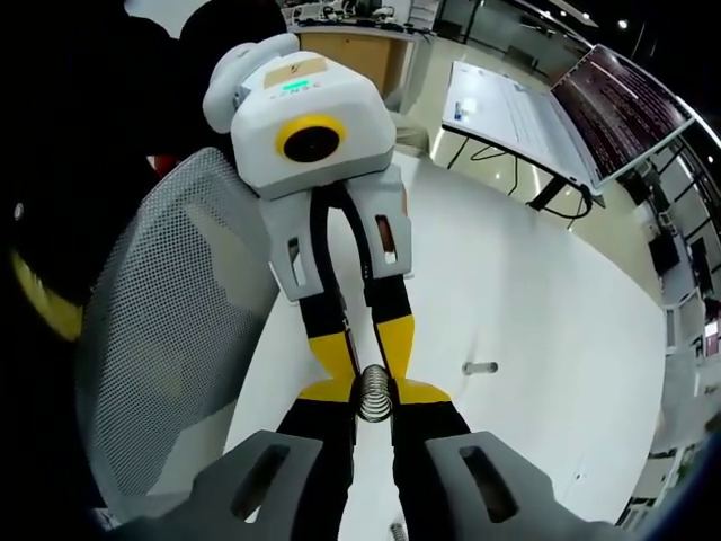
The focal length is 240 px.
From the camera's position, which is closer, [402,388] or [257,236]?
[402,388]

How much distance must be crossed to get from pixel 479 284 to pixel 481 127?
0.208 m

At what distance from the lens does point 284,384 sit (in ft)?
0.769

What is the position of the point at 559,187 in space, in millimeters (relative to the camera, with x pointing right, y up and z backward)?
(454, 210, -408)

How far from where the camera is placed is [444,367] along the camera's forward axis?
0.256 metres

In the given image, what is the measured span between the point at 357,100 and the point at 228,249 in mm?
206

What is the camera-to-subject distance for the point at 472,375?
254 mm

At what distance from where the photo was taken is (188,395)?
0.595 ft

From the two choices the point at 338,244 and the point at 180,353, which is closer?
the point at 180,353

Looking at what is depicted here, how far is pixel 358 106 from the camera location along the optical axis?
0.232ft

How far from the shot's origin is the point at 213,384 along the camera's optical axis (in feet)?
0.716

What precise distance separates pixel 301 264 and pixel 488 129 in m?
0.279

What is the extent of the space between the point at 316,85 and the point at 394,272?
9.7 centimetres

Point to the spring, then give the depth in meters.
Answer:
[374, 397], 0.106 meters

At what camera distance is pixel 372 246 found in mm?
128

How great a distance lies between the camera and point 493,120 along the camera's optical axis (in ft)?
0.798

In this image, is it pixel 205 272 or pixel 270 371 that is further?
pixel 270 371

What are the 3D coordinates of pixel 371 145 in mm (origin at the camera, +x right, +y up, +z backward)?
(1, 58, -95)
